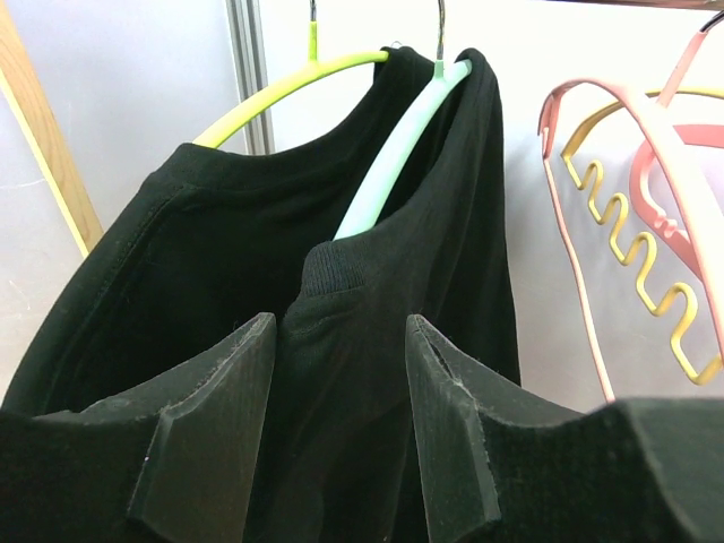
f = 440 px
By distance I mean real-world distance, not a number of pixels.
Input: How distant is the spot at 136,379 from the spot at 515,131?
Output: roughly 40.1 centimetres
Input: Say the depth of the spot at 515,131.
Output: roughly 43.9 centimetres
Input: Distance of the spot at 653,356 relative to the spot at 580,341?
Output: roughly 7.3 centimetres
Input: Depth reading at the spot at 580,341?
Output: roughly 51.3 centimetres
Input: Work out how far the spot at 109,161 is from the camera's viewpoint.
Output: roughly 52.4 centimetres
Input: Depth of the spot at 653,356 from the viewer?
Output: roughly 46.5 centimetres
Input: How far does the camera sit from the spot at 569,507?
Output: roughly 4.4 centimetres
